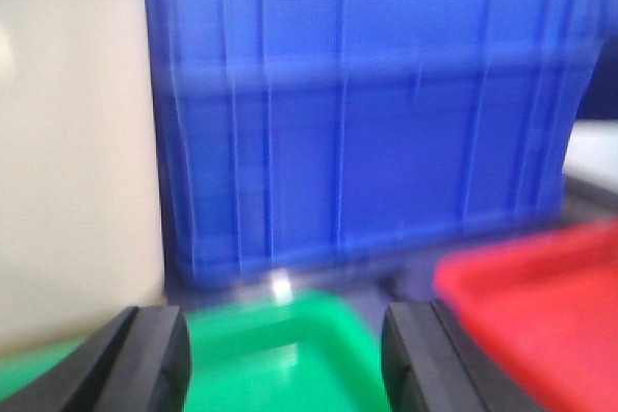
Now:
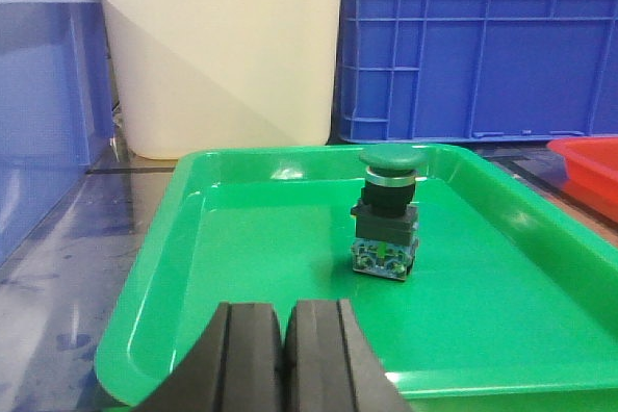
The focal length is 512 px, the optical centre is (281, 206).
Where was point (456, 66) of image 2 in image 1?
[313, 170]
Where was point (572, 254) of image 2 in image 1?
out of view
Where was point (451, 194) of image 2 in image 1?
[332, 385]
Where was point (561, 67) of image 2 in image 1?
[429, 157]
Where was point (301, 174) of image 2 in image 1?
hidden
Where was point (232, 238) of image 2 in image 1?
out of view
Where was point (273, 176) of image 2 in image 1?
hidden
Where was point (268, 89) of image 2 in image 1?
[62, 244]
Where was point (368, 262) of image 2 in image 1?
out of view
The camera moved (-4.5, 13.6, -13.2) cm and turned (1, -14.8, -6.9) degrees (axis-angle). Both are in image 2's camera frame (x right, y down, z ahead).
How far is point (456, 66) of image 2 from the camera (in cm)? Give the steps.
Match in image 1: (313, 170)
Lens distortion: small
Without the rotation = (313, 170) rotated by (-1, 14.8, 6.9) degrees = (455, 190)
Shift in y = 190 - 66 = 124 px
Pixels from centre = 190 - 206 = -16 px
Depth = (focal length · move down - pixels from centre · move ahead) / shift = (512 · 13.6 - (-16) · (-13.2)) / 124 = (6963.2 - 211.2) / 124 = 6752 / 124 = 54.5 cm
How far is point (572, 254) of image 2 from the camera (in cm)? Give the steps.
Match in image 1: out of view, so can't triangulate
Estimated depth ≈ 29.0 cm
